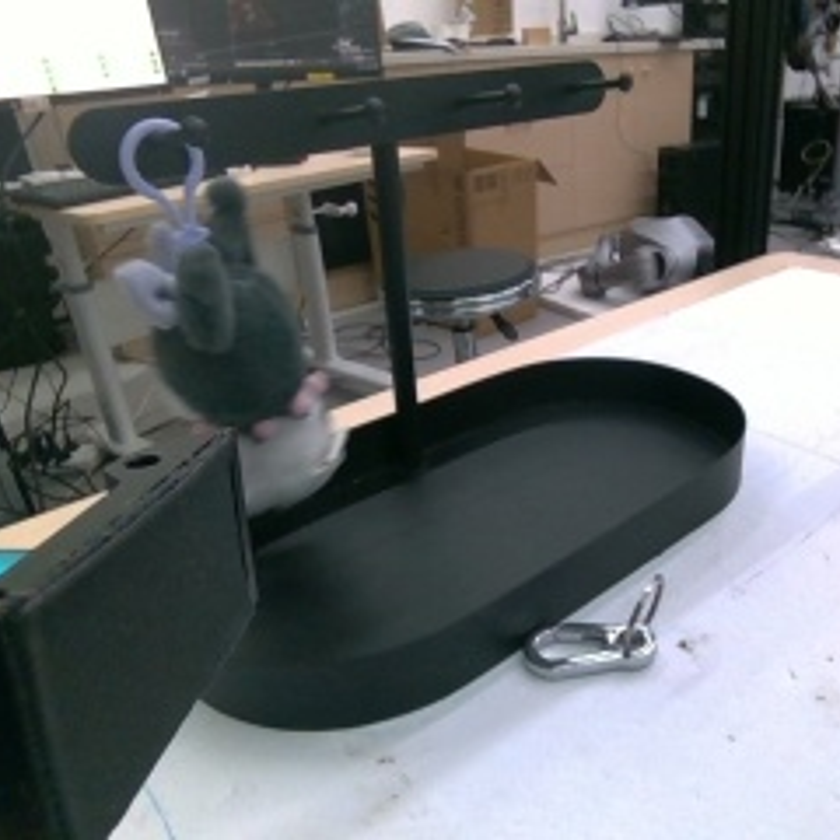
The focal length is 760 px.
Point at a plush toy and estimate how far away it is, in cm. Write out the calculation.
Pixel: (229, 348)
Edge pixels: (164, 381), (292, 324)
Size in the image = √((292 - 164)² + (381 - 324)²) = 140 px
Physical size ≈ 5.0 cm
Distance from the camera = focal length · physical size / size in the image = 760 · 5.0 / 140 = 27.1 cm
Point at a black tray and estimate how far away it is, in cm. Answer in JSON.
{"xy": [449, 551], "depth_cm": 33.9}
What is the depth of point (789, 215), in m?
3.73
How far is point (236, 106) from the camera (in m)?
0.27
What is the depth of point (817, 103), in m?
3.63
